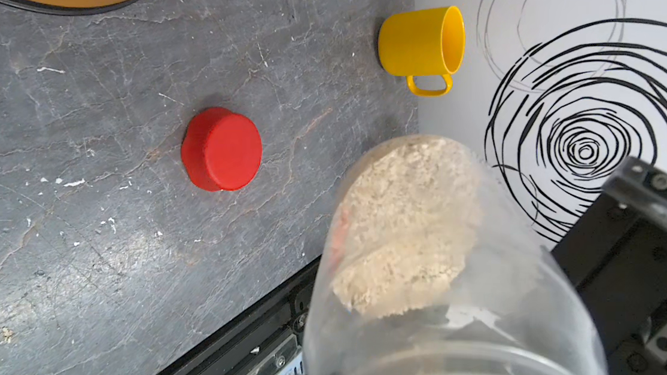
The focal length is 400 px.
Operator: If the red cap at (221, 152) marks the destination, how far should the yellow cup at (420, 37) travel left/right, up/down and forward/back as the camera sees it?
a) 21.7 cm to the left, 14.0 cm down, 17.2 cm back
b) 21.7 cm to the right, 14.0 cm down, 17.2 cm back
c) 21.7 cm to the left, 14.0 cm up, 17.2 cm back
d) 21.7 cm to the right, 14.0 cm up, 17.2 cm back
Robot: a
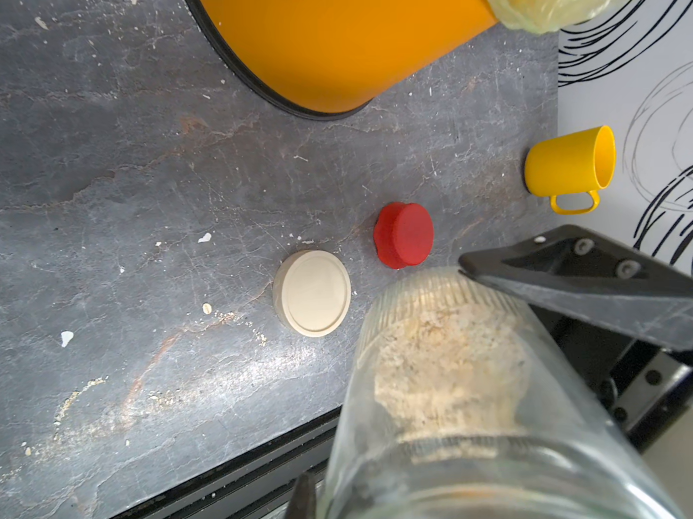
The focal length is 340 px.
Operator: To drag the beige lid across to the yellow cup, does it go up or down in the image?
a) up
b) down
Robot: a
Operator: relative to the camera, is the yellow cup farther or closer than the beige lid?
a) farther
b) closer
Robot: a
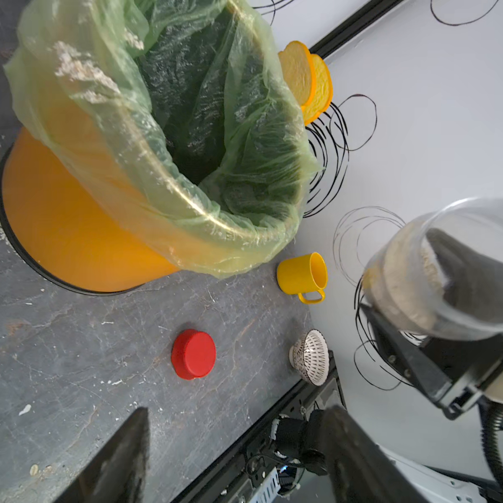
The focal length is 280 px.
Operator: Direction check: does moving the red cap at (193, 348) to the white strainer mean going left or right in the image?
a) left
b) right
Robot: b
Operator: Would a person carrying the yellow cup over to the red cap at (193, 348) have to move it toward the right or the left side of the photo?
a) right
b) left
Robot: b
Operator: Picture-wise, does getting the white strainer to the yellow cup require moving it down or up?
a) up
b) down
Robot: a
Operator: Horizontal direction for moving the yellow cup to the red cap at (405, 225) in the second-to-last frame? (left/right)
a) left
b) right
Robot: a
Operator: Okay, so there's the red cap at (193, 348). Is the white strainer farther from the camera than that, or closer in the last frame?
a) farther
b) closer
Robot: a
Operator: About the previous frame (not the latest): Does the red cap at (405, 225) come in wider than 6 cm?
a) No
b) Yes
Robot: b
